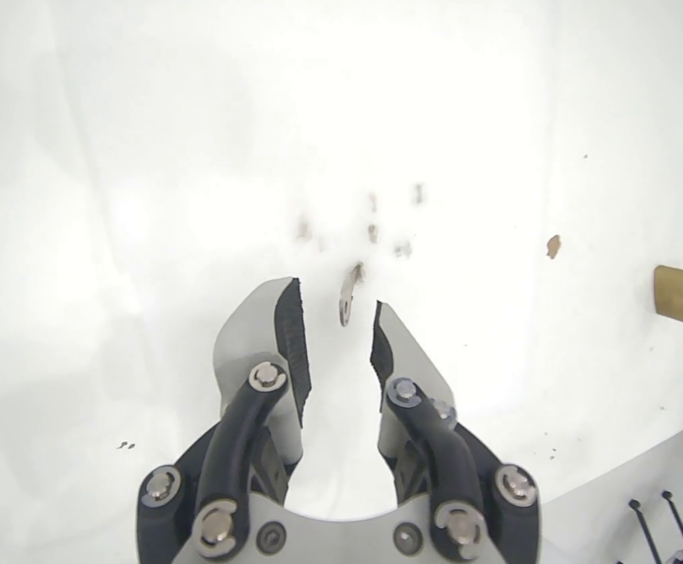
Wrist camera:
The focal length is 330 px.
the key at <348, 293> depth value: 0.16 metres
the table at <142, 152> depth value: 0.12 metres
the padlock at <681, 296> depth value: 0.22 metres
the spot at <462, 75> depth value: 0.15 metres
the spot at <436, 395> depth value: 0.09 metres
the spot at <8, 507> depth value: 0.13 metres
